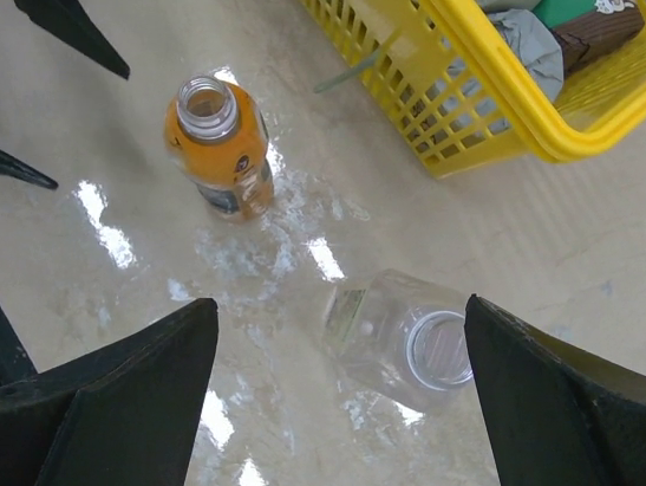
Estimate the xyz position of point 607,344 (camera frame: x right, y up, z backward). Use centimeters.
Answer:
(30.2, -10.8, -47.4)

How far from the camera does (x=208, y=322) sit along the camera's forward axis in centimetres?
14.0

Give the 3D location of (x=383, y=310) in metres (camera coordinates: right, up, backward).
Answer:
(0.035, -0.039, -0.271)

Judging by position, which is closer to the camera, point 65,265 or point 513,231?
point 65,265

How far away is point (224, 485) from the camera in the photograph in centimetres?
42.9

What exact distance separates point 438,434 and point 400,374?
0.247 metres

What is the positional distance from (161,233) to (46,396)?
393 mm

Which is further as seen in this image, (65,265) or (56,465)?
(65,265)

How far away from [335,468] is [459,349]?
26.8cm

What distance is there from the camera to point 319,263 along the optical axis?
45.5cm

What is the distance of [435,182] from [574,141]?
245 millimetres

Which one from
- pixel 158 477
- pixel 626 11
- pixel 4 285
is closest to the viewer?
pixel 158 477

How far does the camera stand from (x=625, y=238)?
0.486 m

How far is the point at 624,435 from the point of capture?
0.063 metres

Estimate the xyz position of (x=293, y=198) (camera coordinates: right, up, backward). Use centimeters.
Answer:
(-2.9, 4.4, -45.9)

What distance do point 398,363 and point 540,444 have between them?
0.155 meters

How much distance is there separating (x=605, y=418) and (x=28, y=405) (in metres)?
0.083

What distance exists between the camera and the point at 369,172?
18.43 inches

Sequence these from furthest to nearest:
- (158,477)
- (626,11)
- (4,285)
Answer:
1. (4,285)
2. (626,11)
3. (158,477)

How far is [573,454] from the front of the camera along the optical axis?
0.253 feet

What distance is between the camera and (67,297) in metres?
0.433

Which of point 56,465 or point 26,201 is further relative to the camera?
point 26,201

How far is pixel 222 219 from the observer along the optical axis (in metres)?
0.451
